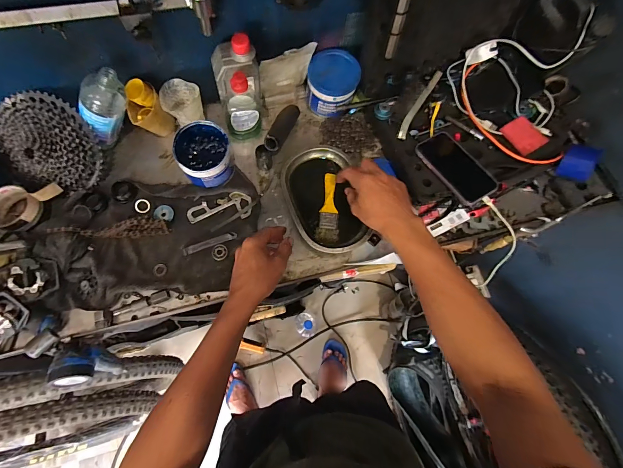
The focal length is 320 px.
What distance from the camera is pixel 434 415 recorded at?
4.006ft

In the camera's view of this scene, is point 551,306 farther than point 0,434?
Yes

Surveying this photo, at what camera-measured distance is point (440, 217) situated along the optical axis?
624 mm

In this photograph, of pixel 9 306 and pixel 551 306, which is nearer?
pixel 9 306

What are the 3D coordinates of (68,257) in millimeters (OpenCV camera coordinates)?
(-435, 40, 537)

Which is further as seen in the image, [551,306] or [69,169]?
[551,306]

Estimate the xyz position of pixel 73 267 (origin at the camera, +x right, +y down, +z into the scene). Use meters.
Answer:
(-0.430, 0.059, 0.544)

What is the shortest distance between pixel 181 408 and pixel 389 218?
36.1cm

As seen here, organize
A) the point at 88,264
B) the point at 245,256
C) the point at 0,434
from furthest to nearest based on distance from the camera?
1. the point at 0,434
2. the point at 88,264
3. the point at 245,256

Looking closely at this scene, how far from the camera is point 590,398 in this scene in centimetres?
85.7

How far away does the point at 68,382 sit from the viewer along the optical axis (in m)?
0.490

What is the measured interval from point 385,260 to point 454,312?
150mm

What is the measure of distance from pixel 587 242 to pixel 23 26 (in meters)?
1.141

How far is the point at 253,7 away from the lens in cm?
49.8

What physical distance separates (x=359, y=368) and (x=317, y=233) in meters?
0.925

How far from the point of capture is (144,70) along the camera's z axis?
0.548 meters

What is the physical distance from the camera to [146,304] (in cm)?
54.3

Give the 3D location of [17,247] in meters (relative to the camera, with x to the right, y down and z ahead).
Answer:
(-0.507, 0.022, 0.511)

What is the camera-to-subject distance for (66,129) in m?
0.522

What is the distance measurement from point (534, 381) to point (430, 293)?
13.4cm

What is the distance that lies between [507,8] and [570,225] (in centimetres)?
51.9

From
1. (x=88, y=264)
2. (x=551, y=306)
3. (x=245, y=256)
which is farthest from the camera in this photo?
(x=551, y=306)

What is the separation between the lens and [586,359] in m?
0.846
